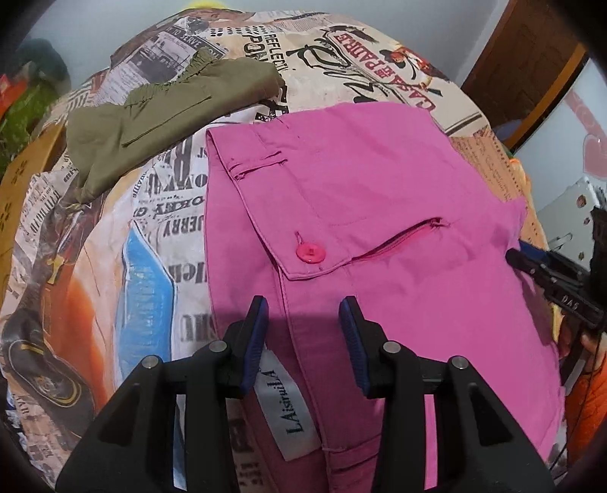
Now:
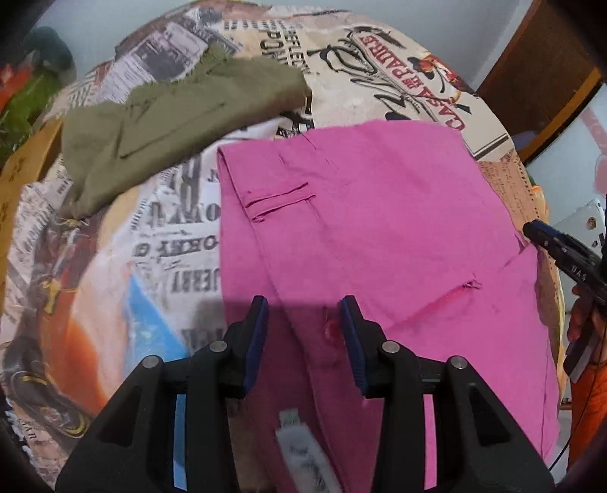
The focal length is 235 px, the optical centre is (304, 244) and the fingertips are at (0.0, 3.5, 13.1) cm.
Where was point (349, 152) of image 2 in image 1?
[319, 128]
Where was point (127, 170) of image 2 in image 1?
[127, 156]
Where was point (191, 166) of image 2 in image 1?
[183, 145]
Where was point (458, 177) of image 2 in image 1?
[426, 146]
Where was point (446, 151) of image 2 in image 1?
[414, 125]
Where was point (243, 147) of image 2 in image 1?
[227, 129]
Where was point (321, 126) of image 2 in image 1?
[295, 111]
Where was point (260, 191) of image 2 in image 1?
[241, 158]
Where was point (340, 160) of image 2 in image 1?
[310, 135]
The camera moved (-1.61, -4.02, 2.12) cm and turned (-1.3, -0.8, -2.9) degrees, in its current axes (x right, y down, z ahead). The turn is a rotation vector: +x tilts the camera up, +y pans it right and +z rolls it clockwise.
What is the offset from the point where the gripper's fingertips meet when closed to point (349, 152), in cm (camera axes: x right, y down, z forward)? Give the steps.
Match in image 1: (319, 128)
Lens distortion: too large to triangulate
Estimated depth ≈ 19.3 cm
Right of the camera ≈ 4.0 cm
Down from the camera ≈ -8.1 cm
From the fingertips = (right, down, depth) - fingertips = (4.0, -8.1, 19.3) - (0.0, 3.5, 13.1) = (4.0, -11.6, 6.2) cm
Between the fingers? no
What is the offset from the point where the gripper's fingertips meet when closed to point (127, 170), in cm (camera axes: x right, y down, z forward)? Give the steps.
Match in image 1: (127, 156)
Lens distortion: too large to triangulate
Estimated depth ≈ 16.4 cm
Right of the camera ≈ -16.6 cm
Down from the camera ≈ -7.0 cm
From the fingertips = (right, down, depth) - fingertips = (-16.6, -7.0, 16.4) - (0.0, 3.5, 13.1) = (-16.6, -10.5, 3.3) cm
Between the fingers? no
